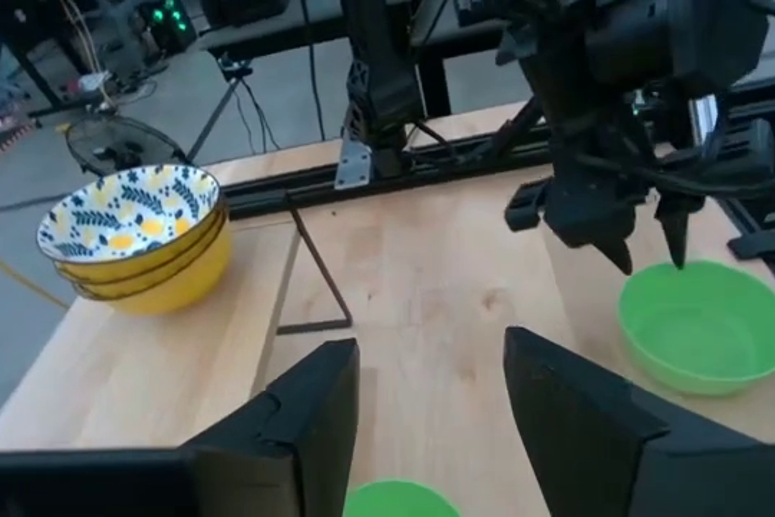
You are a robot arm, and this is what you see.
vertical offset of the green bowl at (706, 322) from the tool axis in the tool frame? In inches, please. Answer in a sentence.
It's 5.0 inches down in the gripper's frame.

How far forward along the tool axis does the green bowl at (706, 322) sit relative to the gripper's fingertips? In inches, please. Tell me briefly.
About 10.2 inches, forward only.

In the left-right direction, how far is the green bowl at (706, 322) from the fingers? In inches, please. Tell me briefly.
Looks like 10.4 inches right.

